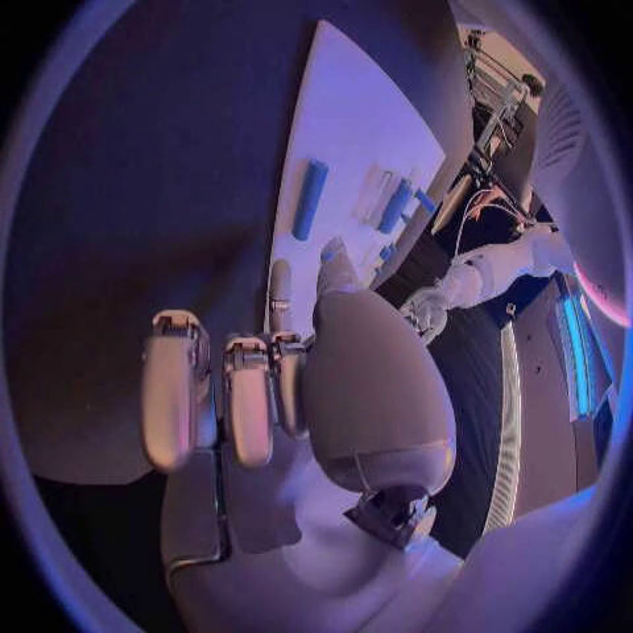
the spot at 309,223 distance from lens: 5 inches
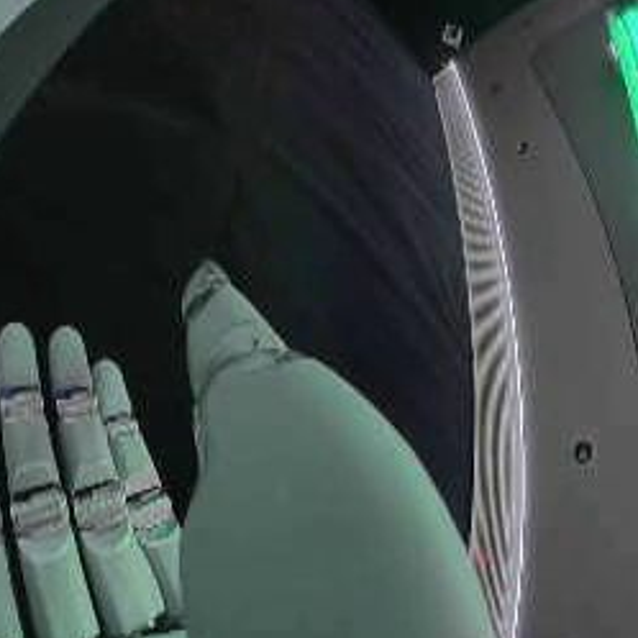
the spot at 411,224 distance from lens: 62 inches
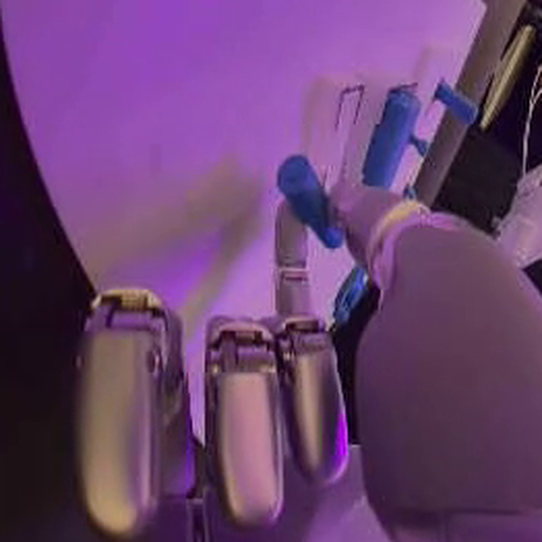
the spot at 137,205 distance from lens: 4 inches
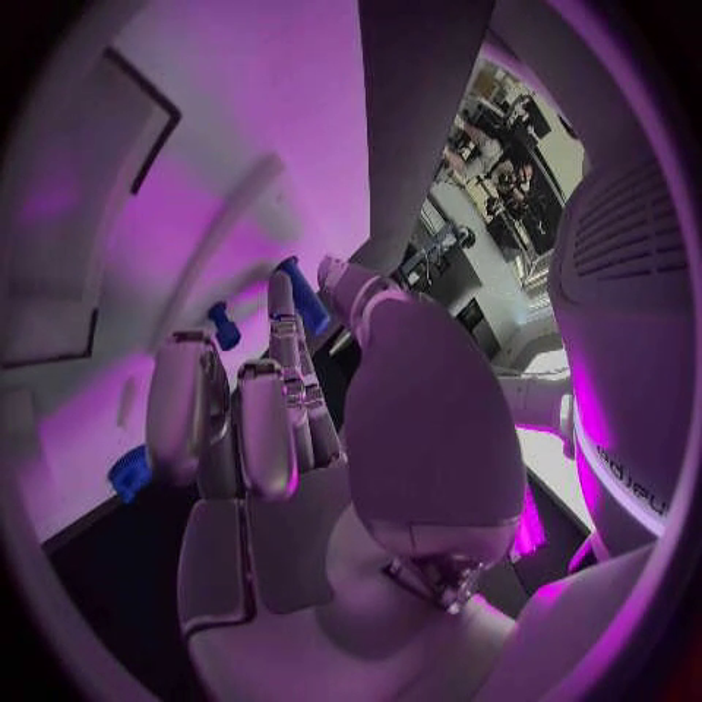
the spot at 335,174 distance from lens: 4 inches
